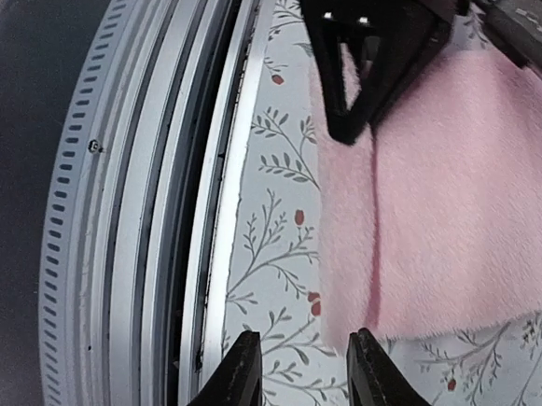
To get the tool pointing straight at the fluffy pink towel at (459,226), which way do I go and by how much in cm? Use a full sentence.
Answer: Aligning the claw with the fluffy pink towel at (459,226) in the tool frame takes 8.0 cm right and 0.3 cm up.
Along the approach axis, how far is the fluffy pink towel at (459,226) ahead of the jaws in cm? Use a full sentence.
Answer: For the fingertips to be even with the fluffy pink towel at (459,226), the arm must advance 6.1 cm.
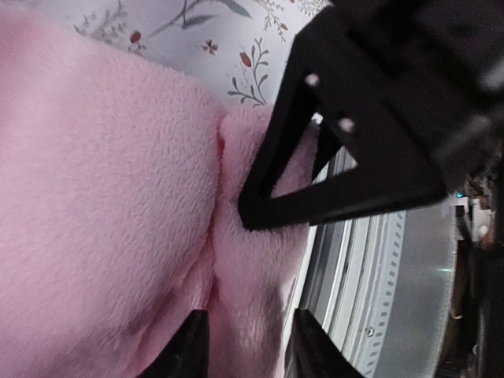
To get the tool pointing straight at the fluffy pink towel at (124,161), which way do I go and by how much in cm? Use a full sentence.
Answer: Aligning the claw with the fluffy pink towel at (124,161) in the tool frame takes 4.6 cm left and 5.6 cm up.
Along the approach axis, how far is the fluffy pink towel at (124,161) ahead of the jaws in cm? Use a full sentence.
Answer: For the fingertips to be even with the fluffy pink towel at (124,161), the arm must advance 2.3 cm.
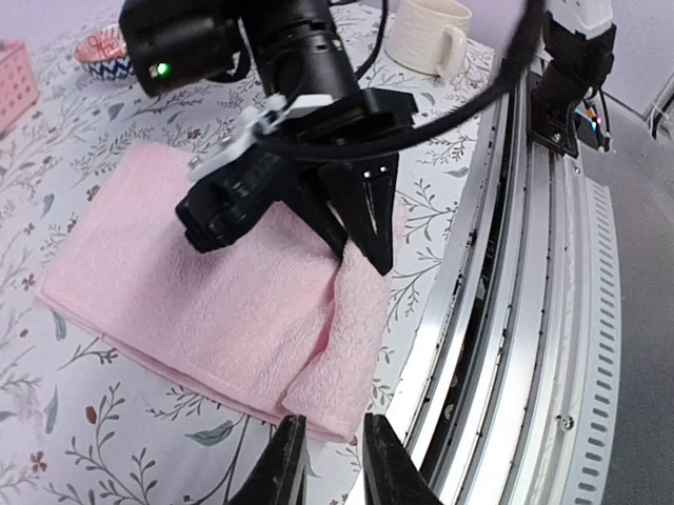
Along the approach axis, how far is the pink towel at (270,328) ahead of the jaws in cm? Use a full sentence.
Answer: For the fingertips to be even with the pink towel at (270,328), the arm must advance 10.2 cm.
